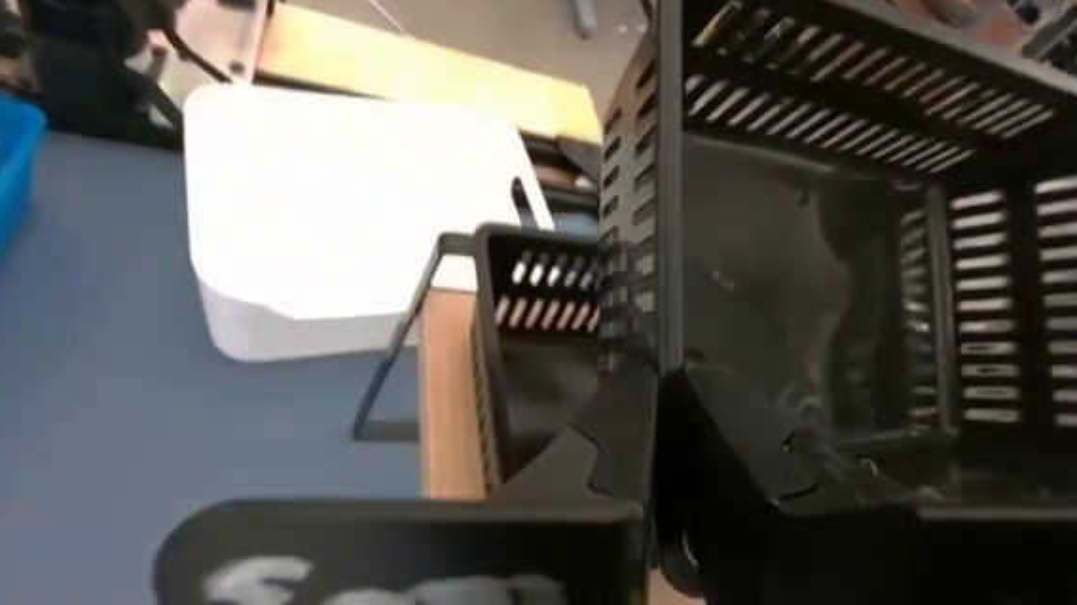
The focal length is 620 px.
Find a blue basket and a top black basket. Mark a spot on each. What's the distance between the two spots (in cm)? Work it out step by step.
Blue basket: at (18, 120), depth ≈ 31.3 cm
Top black basket: at (869, 190), depth ≈ 19.9 cm
Difference across the image ≈ 39.0 cm
Depth difference = 31.3 - 19.9 = 11.4 cm
Total distance = √(difference across the image² + depth difference²) = √(39.0² + 11.4²) = 40.6 cm
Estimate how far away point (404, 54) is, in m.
0.547
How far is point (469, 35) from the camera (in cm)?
213.2
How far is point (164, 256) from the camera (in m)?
0.346
